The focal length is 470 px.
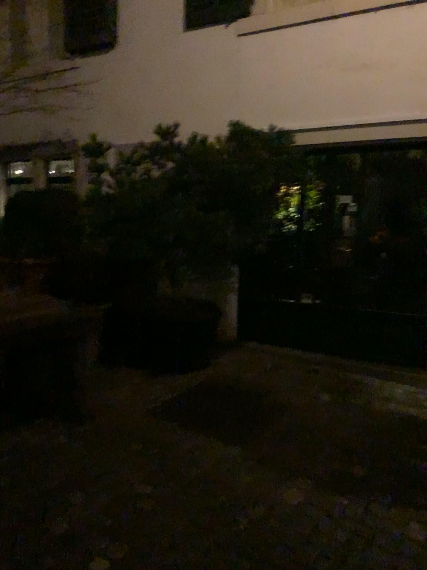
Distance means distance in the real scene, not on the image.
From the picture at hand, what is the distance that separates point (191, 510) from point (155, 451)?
57cm

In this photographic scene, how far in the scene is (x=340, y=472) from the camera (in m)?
2.67

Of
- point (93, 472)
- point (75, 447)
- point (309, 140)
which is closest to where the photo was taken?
point (93, 472)

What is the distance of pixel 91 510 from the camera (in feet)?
7.31

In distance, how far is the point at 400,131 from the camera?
3.91 metres

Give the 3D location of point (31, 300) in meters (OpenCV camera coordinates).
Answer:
(-1.18, 0.14, 3.07)

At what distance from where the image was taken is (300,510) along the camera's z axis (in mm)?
2299

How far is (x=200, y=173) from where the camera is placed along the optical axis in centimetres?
353

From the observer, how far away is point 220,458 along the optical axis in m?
2.75

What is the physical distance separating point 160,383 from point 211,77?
2.98 m

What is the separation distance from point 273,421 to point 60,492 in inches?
59.2

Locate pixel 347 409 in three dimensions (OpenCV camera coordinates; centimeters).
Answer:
(99, 96, 349)

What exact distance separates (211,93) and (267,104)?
2.02 feet

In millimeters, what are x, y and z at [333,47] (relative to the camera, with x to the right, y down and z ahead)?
(1037, -1986, 4066)

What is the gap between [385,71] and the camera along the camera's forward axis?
3.88 metres

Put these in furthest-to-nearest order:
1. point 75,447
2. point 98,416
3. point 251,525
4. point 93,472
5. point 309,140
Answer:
point 309,140 → point 98,416 → point 75,447 → point 93,472 → point 251,525

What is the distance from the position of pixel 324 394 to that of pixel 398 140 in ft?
7.14

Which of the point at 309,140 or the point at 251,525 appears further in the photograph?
the point at 309,140

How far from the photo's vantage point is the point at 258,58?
14.6 feet

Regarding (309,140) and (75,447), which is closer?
(75,447)

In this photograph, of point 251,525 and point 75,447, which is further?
point 75,447

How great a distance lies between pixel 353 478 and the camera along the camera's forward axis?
2.61 meters

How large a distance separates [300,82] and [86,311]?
9.26 feet
